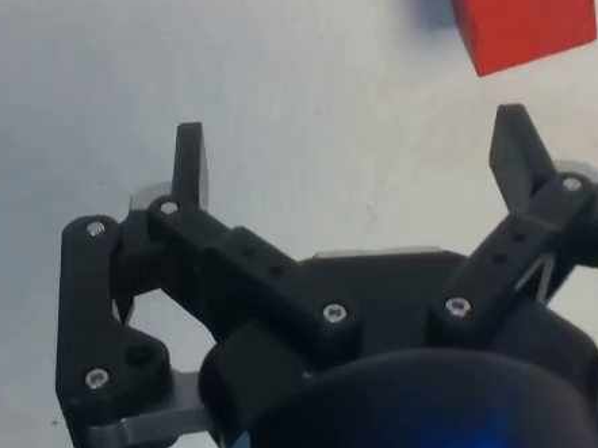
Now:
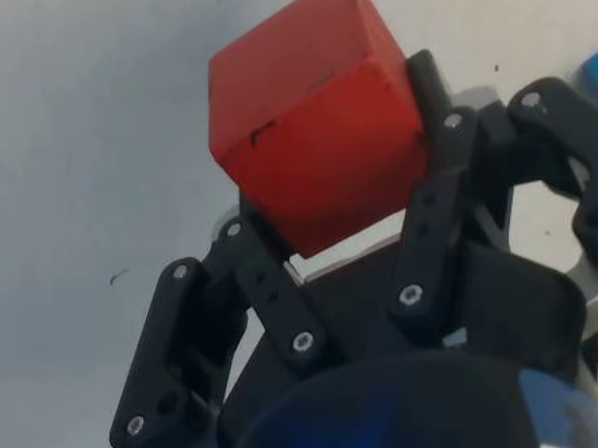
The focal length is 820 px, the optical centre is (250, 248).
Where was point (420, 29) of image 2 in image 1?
[583, 59]
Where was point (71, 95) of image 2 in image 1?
[267, 58]
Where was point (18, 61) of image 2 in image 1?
[234, 19]
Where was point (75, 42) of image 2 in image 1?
[291, 12]
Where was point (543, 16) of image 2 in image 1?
out of view
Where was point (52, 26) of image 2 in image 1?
out of view
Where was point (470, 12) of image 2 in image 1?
out of view
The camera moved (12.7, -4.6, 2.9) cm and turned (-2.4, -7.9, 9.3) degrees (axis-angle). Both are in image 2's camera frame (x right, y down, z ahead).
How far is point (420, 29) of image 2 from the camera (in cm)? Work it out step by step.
In image 1: (583, 59)
Lens distortion: small
With the camera's turn undone = (583, 59) rotated by (2.4, 7.9, -9.3) degrees = (686, -57)
Shift in x = 686 - 420 = 266 px
Pixels from centre = 686 - 250 = 436 px
Depth = (focal length · move right - pixels from centre · move ahead) / shift = (820 · 12.7 - 436 · 2.9) / 266 = (10414 - 1264.4) / 266 = 9149.6 / 266 = 34.4 cm
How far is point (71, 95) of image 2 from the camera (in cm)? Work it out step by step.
In image 1: (267, 58)
Lens distortion: small
With the camera's turn undone = (267, 58) rotated by (2.4, 7.9, -9.3) degrees = (347, 10)
Shift in x = 347 - 71 = 276 px
Pixels from centre = 347 - 250 = 97 px
Depth = (focal length · move right - pixels from centre · move ahead) / shift = (820 · 12.7 - 97 · 2.9) / 276 = (10414 - 281.3) / 276 = 10132.7 / 276 = 36.7 cm
